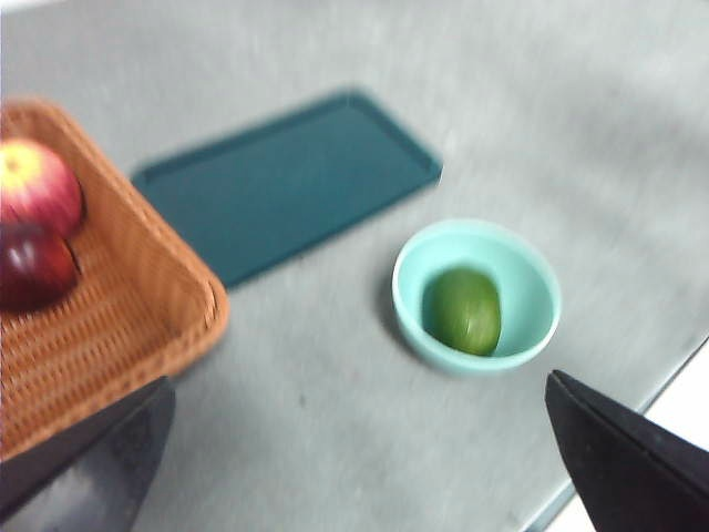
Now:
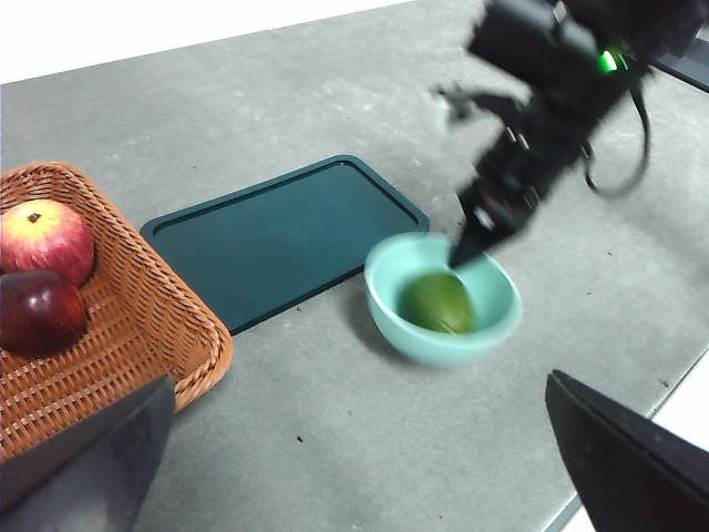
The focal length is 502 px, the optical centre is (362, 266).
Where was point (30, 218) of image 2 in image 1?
[9, 166]
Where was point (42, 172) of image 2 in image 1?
[23, 115]
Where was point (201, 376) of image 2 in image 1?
[196, 336]
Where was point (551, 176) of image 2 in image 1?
moved
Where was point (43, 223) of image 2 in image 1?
[23, 171]
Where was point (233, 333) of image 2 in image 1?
[231, 285]
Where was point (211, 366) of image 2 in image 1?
[206, 326]
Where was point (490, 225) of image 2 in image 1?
moved
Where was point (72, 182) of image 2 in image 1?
[55, 125]
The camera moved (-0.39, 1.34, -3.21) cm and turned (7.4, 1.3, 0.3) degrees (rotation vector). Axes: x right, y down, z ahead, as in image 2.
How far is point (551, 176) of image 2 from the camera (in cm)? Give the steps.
Same point in image 1: it moved, so can't triangulate
Depth ≈ 36.7 cm
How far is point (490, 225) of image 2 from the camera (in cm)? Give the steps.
Same point in image 1: it moved, so can't triangulate
Depth ≈ 40.1 cm
